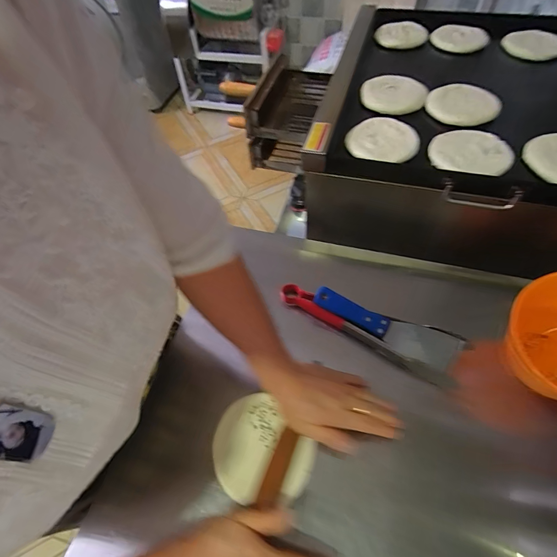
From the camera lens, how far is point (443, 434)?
1.979 feet

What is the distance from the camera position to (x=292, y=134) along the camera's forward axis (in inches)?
28.81

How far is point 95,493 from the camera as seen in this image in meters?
0.462

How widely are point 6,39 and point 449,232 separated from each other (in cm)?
62.2

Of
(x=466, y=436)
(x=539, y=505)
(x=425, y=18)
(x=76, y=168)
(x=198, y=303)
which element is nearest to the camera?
(x=76, y=168)

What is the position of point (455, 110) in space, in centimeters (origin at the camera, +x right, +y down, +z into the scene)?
(33.1, -31.5, 61.8)

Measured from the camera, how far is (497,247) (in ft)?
1.943

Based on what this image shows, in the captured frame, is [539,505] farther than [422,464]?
No

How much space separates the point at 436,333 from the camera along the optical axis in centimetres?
48.3

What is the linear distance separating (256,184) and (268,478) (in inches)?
64.62

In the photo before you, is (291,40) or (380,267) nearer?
(380,267)

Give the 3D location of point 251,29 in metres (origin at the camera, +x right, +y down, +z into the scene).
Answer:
(-0.139, -1.268, 1.674)

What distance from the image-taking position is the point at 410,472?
0.620 meters

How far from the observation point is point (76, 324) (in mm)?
210

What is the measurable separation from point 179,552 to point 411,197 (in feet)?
1.883

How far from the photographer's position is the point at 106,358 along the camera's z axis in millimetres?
239

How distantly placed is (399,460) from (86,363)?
2.048ft

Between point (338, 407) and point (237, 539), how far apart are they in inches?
6.92

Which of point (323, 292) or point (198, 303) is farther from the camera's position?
point (323, 292)

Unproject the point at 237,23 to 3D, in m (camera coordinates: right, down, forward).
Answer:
(-0.207, -1.290, 1.663)

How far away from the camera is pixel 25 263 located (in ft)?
0.574

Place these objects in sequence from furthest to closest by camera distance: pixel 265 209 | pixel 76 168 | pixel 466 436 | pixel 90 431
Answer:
pixel 265 209 > pixel 466 436 > pixel 90 431 > pixel 76 168

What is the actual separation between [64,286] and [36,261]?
0.023 m
